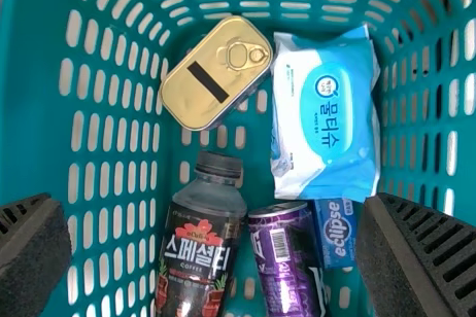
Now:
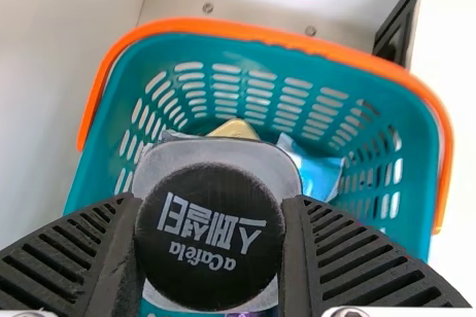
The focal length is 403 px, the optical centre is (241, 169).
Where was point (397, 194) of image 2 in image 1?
[472, 76]
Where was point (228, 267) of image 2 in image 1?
moved
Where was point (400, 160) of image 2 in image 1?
[472, 21]
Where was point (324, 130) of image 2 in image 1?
[351, 5]
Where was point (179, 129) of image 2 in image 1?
[162, 46]
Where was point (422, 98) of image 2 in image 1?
out of view
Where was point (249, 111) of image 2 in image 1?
[245, 1]
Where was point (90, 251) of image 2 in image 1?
on the gripper
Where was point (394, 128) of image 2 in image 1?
out of view
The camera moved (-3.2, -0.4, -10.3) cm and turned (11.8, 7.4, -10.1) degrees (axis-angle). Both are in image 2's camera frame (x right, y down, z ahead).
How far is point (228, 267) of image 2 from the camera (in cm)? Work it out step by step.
In image 1: it moved, so can't triangulate
Depth by eye ≈ 10.4 cm
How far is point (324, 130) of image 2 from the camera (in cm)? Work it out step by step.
In image 1: (351, 5)
Lens distortion: small
Corrected for the turn = (351, 5) rotated by (-11.8, -7.4, 10.1) degrees = (310, 114)
Disparity in y = 114 - 130 = -16 px
Pixels from centre = 114 - 169 = -55 px
Depth = (focal length · move down - pixels from centre · move ahead) / disparity = (403 · (-0.4) - (-55) · (-10.3)) / (-16) = (-161.2 - 566.5) / (-16) = -727.7 / (-16) = 45.5 cm
